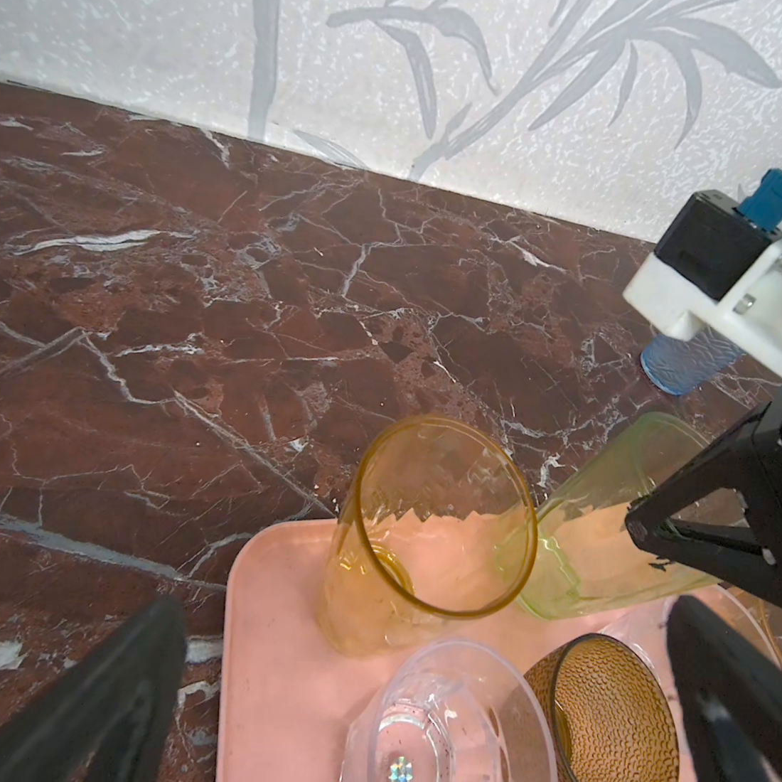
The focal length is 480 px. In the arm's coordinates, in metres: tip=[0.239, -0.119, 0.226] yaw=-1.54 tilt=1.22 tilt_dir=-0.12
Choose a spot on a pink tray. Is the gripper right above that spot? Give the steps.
Pink tray: at (293, 694)
Spot straight below the gripper: (265, 745)
Error right in the picture: about 0.010 m
Error up in the picture: about 0.021 m
Picture right, in the arm's axes = (cos(yaw), sin(yaw)) = (cos(-1.54), sin(-1.54)) = (0.031, -1.000)
Picture up, in the arm's axes = (-sin(yaw), cos(yaw)) = (1.000, 0.031)
Move = error right * picture right + error up * picture up = 0.010 * (0.031, -1.000) + 0.021 * (1.000, 0.031) = (0.021, -0.009) m
Goal = tip + move = (0.239, -0.119) + (0.021, -0.009) = (0.260, -0.128) m
Length of the move = sqrt(0.021^2 + (-0.009)^2) = 0.023 m
Lined up (within 0.02 m)? 0.023 >= 0.02, so no
